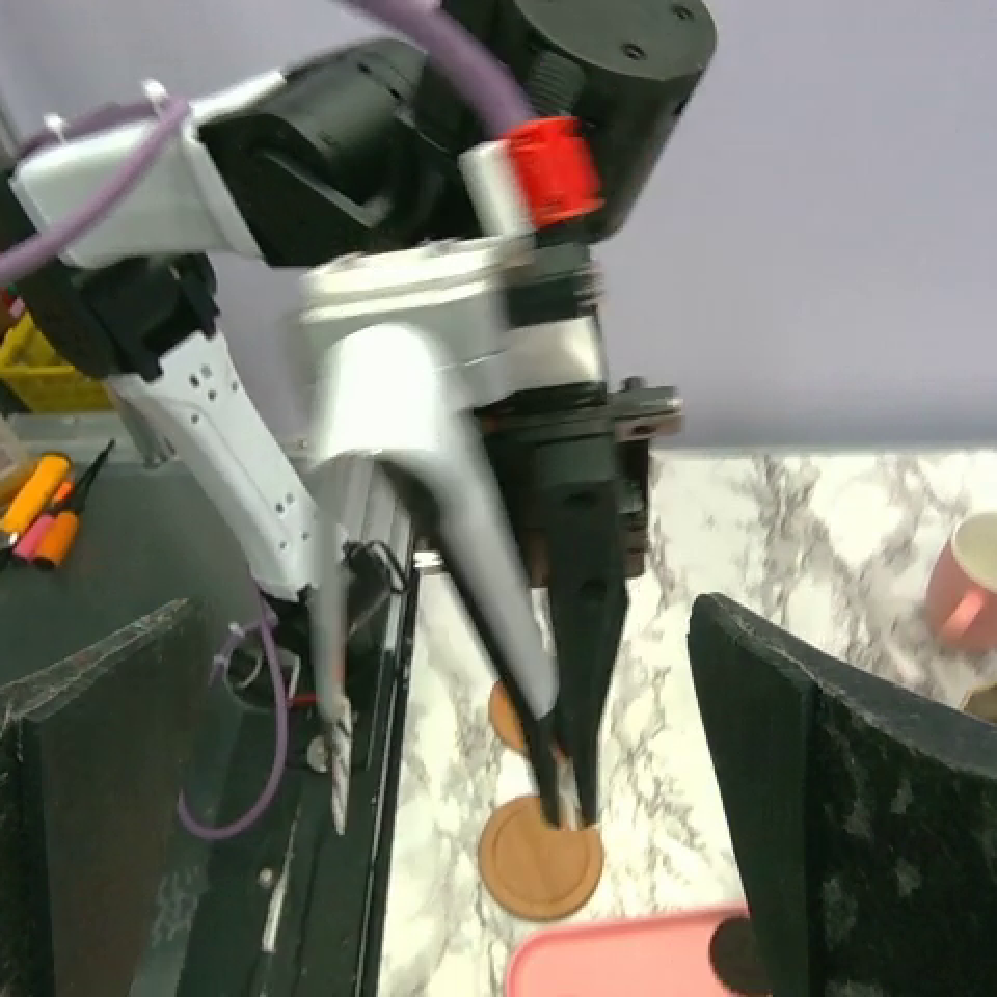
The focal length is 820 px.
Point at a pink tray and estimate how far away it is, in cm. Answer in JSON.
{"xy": [655, 956], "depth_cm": 54.5}
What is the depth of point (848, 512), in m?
0.779
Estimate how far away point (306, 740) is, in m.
0.665
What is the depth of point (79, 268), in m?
0.433
